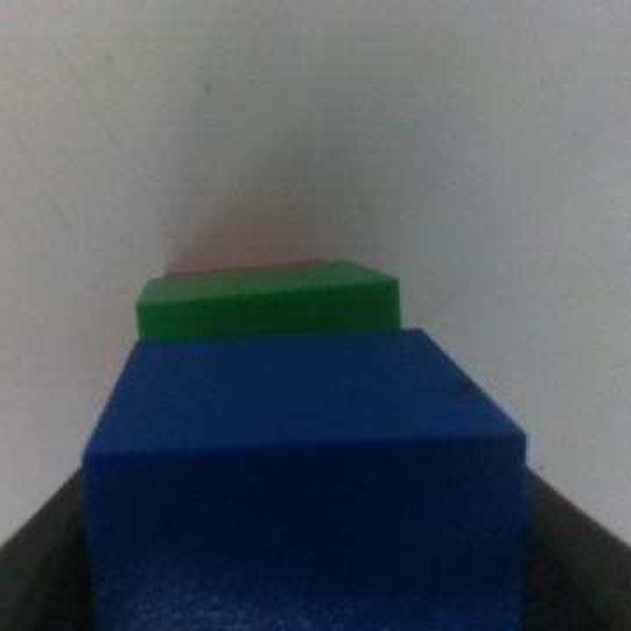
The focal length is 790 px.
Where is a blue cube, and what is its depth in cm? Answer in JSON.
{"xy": [305, 474], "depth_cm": 9.7}
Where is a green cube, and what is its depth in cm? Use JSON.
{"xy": [318, 297], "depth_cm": 20.2}
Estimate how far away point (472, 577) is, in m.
0.101
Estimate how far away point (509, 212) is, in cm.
24.6
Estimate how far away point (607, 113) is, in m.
0.244
